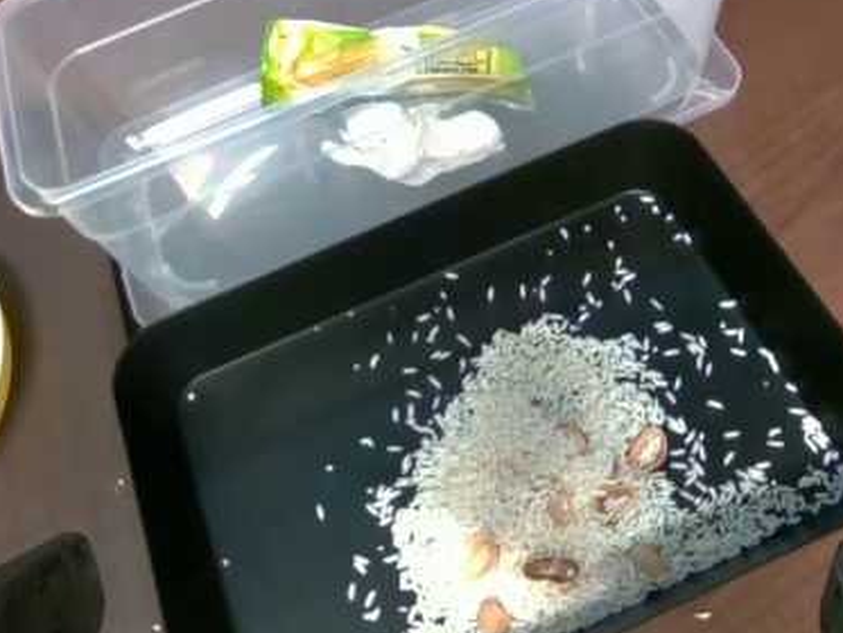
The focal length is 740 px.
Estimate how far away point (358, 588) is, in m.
0.287
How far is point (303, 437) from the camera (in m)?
0.317
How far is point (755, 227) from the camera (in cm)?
29.5
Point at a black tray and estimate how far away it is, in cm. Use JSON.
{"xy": [245, 405], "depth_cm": 32.7}
